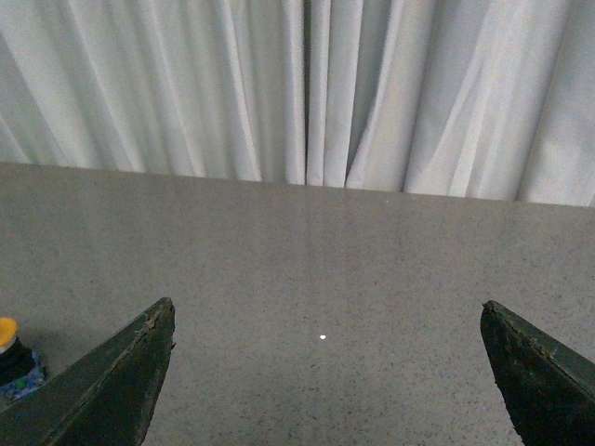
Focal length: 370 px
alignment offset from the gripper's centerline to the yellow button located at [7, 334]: 256 mm left, 166 mm down.
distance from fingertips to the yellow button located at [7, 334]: 339 mm.
